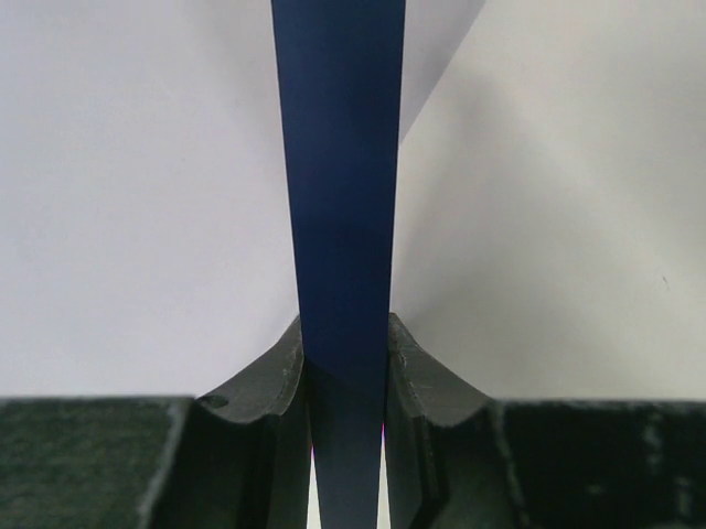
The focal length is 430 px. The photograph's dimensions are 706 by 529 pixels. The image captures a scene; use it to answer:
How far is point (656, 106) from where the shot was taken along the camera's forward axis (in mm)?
335

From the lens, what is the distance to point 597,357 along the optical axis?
0.327 meters

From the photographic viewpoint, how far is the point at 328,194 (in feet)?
0.277

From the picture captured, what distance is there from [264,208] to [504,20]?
38.2 centimetres

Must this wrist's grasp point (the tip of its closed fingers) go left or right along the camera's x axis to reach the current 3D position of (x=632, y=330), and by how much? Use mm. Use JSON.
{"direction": "right", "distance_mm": 207}

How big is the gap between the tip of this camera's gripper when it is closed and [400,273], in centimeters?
40.0

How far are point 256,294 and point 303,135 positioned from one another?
61.8cm

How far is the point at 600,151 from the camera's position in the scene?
0.365 m

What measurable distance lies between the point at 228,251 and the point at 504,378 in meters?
0.408

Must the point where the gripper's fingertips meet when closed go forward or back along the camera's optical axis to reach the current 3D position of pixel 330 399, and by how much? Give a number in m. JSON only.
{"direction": "back", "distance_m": 0.034}

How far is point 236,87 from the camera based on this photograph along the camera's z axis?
1.637 ft

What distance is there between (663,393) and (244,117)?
1.620 ft

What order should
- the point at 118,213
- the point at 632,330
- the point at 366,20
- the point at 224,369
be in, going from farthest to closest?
the point at 224,369 > the point at 118,213 > the point at 632,330 > the point at 366,20

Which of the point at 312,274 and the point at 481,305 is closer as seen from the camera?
the point at 312,274

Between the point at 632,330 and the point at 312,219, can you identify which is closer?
the point at 312,219

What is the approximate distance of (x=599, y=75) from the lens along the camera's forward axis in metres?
0.385

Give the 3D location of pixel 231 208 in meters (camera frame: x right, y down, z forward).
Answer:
(-0.164, -0.086, 0.581)

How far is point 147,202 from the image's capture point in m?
0.537

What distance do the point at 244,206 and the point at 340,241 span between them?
1.714 ft

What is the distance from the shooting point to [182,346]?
0.685m

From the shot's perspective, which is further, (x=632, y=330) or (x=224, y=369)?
(x=224, y=369)

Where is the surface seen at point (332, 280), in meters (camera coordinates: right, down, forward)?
(-0.005, 0.002, 0.096)

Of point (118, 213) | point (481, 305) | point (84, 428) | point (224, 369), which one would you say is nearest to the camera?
point (84, 428)

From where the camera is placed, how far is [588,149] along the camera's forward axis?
0.376 m

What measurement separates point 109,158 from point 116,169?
0.047ft

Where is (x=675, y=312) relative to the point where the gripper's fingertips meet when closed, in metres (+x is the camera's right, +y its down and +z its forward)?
(0.224, 0.009, 0.142)

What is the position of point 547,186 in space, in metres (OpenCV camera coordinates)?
(0.182, -0.081, 0.400)
